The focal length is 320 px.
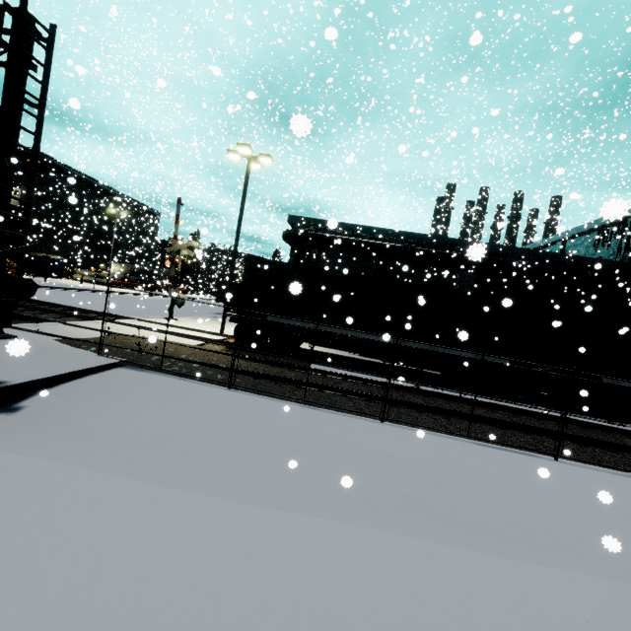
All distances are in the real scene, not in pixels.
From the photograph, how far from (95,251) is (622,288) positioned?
6455cm

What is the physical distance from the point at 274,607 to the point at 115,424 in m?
4.74

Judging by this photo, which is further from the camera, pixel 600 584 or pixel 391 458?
pixel 391 458

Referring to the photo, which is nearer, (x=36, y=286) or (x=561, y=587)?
(x=561, y=587)

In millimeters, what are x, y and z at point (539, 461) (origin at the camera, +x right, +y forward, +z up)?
(5149, 7242, -3361)

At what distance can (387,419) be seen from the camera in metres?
7.95

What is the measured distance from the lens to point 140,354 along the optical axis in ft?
31.8

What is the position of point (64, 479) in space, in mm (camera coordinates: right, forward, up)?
(-2927, 3680, -1915)

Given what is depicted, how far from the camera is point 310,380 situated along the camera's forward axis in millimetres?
10531

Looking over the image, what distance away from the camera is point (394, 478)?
557 cm

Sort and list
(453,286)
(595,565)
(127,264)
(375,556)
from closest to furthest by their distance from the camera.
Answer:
(375,556) → (595,565) → (453,286) → (127,264)

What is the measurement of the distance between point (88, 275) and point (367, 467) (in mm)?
52718

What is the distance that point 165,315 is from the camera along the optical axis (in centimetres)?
2395

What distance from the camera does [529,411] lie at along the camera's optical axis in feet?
35.1

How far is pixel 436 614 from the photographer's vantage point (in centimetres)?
278

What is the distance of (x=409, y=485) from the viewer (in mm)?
5465

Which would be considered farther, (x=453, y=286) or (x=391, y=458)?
(x=453, y=286)

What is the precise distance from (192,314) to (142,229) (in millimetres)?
39561

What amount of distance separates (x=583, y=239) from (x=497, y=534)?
41.7 meters

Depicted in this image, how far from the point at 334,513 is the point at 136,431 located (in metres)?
3.82

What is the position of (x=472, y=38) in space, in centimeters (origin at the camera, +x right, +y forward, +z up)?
(230, 461, 404)

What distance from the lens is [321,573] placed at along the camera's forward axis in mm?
3014

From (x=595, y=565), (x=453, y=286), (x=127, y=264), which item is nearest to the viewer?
(x=595, y=565)
